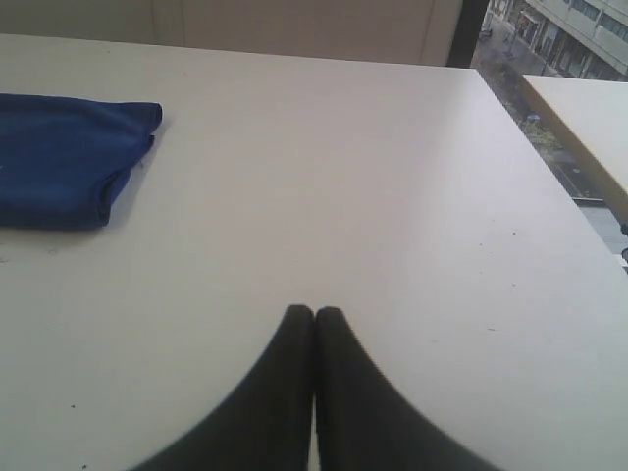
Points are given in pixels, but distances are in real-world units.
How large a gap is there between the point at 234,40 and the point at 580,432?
2.626 feet

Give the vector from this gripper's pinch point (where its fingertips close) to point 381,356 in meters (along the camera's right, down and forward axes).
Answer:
(0.042, 0.054, 0.172)

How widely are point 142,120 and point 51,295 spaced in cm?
21.8

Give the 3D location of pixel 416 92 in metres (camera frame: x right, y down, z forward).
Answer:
(0.131, -0.153, 0.614)

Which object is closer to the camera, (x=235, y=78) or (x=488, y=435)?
(x=488, y=435)

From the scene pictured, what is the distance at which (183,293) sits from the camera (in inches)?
12.74

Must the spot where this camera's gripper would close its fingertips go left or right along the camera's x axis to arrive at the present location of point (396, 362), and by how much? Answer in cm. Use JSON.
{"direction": "right", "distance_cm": 5.1}

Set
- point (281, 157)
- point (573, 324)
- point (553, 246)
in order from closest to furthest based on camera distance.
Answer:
point (573, 324) → point (553, 246) → point (281, 157)

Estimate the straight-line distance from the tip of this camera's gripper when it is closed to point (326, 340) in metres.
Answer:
0.024

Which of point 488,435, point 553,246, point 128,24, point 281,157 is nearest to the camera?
point 488,435

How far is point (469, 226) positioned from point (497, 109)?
25.2 centimetres

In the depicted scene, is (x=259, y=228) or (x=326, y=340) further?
(x=259, y=228)

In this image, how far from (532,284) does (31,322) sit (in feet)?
1.094

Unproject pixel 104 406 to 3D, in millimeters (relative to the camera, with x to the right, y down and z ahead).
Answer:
(-110, 102, 257)

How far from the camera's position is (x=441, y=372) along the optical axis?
28.6 cm

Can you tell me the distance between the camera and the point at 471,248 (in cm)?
37.7

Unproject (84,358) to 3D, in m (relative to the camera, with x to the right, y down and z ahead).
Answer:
(-0.131, 0.083, 0.280)

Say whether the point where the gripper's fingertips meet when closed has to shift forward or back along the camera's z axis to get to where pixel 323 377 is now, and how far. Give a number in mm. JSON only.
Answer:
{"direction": "back", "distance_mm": 32}

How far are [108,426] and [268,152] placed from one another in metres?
0.288

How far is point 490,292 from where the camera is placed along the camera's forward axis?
13.40 inches

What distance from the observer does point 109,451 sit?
239 millimetres

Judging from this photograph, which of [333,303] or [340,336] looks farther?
[333,303]

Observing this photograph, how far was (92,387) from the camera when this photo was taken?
0.266 meters

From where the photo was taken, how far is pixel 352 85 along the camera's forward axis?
0.619 m

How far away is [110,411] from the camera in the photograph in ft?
0.837

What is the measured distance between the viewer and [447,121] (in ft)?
1.822

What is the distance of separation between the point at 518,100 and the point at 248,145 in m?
0.467
